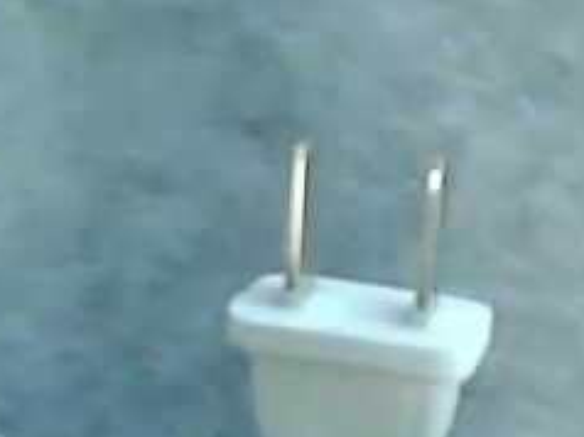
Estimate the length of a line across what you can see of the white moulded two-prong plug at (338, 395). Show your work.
True span ≈ 2.2 cm
Endpoints: (252, 365), (446, 434)
Apparent span = √((446 - 252)² + (434 - 365)²) = 206 px
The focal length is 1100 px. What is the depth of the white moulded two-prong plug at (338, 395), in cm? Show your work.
Distance from the camera = focal length · true span / apparent span = 1100 · 2.2 / 206 = 11.7 cm
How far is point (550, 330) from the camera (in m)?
0.203
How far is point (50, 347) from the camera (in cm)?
19.3
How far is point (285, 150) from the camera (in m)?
0.208
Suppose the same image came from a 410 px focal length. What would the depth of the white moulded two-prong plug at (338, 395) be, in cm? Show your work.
Distance from the camera = focal length · true span / apparent span = 410 · 2.2 / 206 = 4.4 cm
